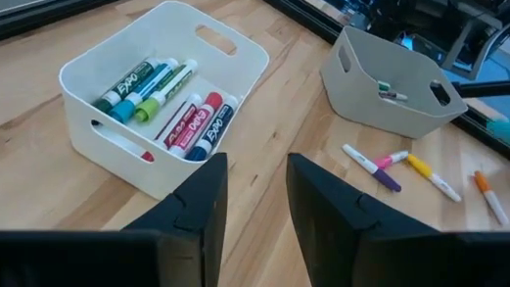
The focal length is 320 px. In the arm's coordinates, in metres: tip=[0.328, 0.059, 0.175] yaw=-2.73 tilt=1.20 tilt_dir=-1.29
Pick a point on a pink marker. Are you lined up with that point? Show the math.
Pink marker: pixel (199, 121)
Spot straight below the gripper: below the image
Error right in the image ≈ 0.006 m
Error up in the image ≈ 0.179 m
Image right, in the arm's axes = (cos(yaw), sin(yaw)) = (cos(-2.73), sin(-2.73)) = (-0.916, -0.400)
Image up, in the arm's axes = (-sin(yaw), cos(yaw)) = (0.400, -0.916)
Move = error right * image right + error up * image up = 0.006 * (-0.916, -0.400) + 0.179 * (0.400, -0.916) = (0.066, -0.166) m
New position = tip + move = (0.328, 0.059) + (0.066, -0.166) = (0.394, -0.107) m
Distance to move = sqrt(0.066^2 + (-0.166)^2) = 0.179 m
Lined up (within 0.02 m)? 0.179 >= 0.02, so no
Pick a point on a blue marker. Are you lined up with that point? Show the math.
Blue marker: pixel (122, 111)
Spot straight below the gripper: below the image
Error right in the image ≈ -0.072 m
Error up in the image ≈ 0.167 m
Image right, in the arm's axes = (cos(yaw), sin(yaw)) = (cos(-2.73), sin(-2.73)) = (-0.916, -0.400)
Image up, in the arm's axes = (-sin(yaw), cos(yaw)) = (0.400, -0.916)
Move = error right * image right + error up * image up = -0.072 * (-0.916, -0.400) + 0.167 * (0.400, -0.916) = (0.133, -0.124) m
New position = tip + move = (0.328, 0.059) + (0.133, -0.124) = (0.461, -0.065) m
Distance to move = sqrt(0.133^2 + (-0.124)^2) = 0.182 m
Lined up (within 0.02 m)? 0.182 >= 0.02, so no
